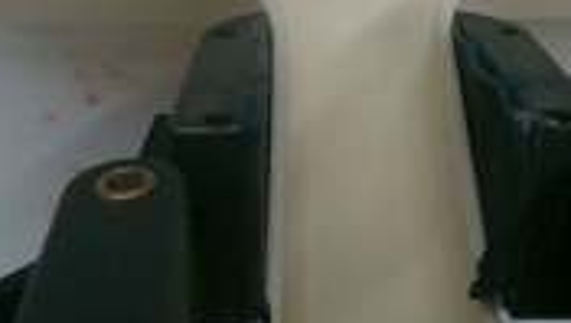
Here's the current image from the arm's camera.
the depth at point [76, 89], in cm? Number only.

14.5

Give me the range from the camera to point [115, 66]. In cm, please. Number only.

14.6

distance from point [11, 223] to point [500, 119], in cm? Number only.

10.1

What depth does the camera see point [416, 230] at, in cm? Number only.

9.9

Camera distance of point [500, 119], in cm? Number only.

7.5

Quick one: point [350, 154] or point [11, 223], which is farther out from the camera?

point [11, 223]

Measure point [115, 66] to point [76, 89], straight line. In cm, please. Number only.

0.9

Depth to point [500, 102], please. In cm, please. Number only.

7.5

